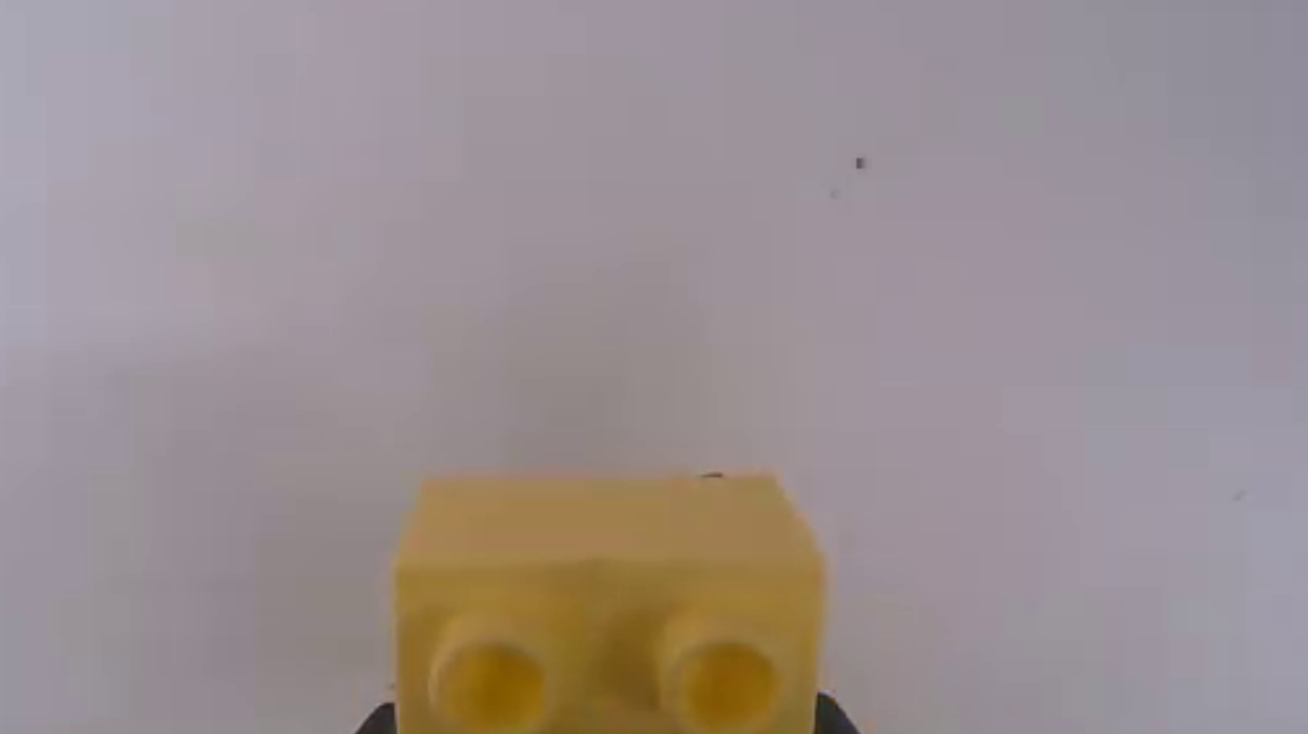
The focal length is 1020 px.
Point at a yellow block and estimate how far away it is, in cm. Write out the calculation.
Location: (611, 639)
Opposite edges: (398, 728), (811, 728)
Size in pixels = 811 - 398 = 413 px
Real size ≈ 3.4 cm
Depth = focal length × real size / size in pixels = 1020 × 3.4 / 413 = 8.4 cm
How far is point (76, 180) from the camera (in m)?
0.15
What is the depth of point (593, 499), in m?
0.10
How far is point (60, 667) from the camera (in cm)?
15.4
